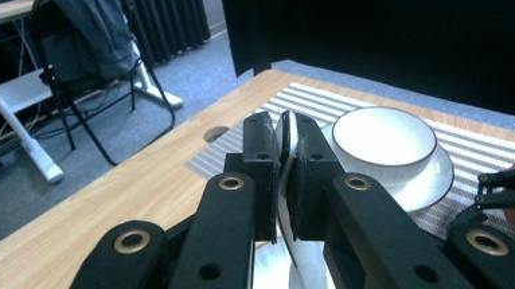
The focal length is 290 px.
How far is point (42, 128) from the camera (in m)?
1.790
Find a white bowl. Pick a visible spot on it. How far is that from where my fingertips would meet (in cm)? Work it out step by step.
Where the fingertips would meet: at (275, 147), depth ≈ 11.4 cm
White bowl: at (385, 140), depth ≈ 38.6 cm
Forward = object depth - fingertip depth = 38.6 - 11.4 = 27.2 cm
Right of the fingertips ≈ 16.9 cm
Down from the fingertips ≈ 0.9 cm
Distance = sqrt(forward^2 + right^2 + down^2) = sqrt(27.2^2 + 16.9^2 + 0.9^2) = 32.0 cm
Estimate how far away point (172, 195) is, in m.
0.414
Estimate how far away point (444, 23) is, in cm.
110.6
